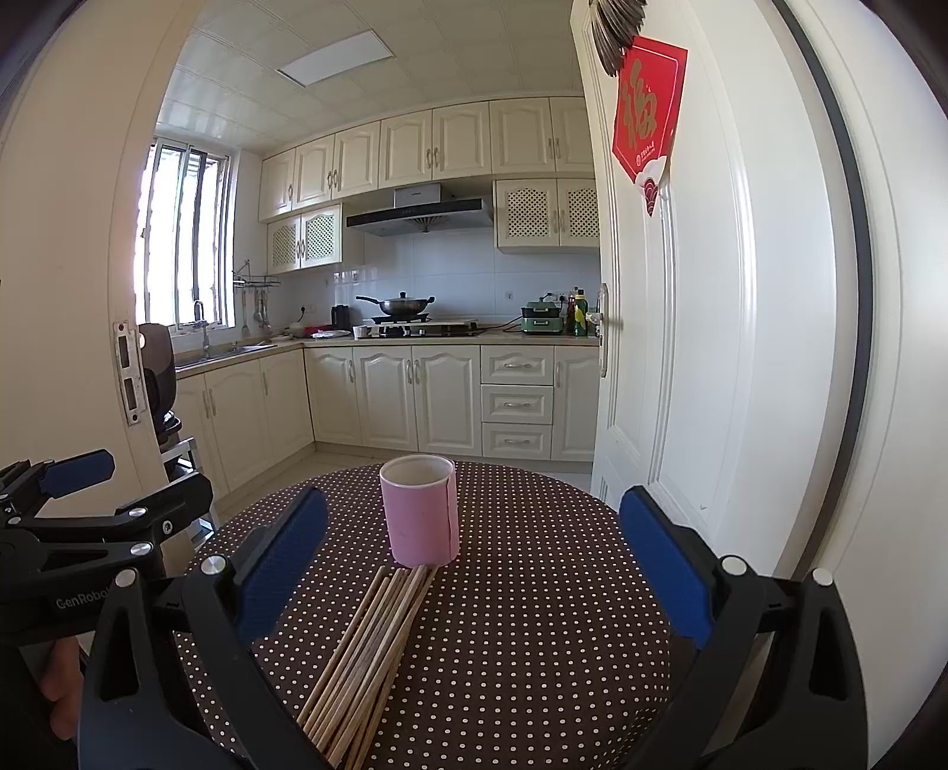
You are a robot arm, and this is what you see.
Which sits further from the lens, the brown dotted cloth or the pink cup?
The pink cup.
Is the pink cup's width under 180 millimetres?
Yep.
